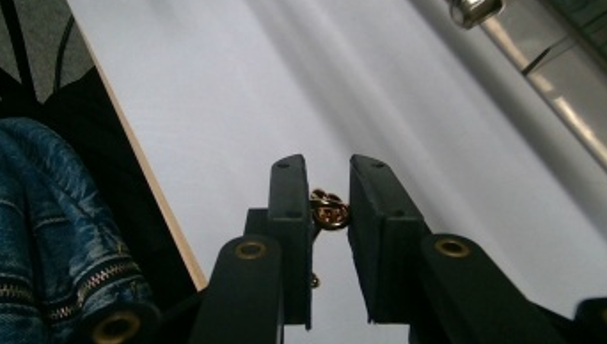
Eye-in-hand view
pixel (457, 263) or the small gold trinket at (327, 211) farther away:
The small gold trinket at (327, 211).
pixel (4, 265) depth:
18.1 centimetres.
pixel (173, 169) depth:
19.7 centimetres.
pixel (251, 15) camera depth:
21.0 centimetres.
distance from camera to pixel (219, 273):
6.3 centimetres.
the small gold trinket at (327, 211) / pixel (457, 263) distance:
4.3 centimetres.
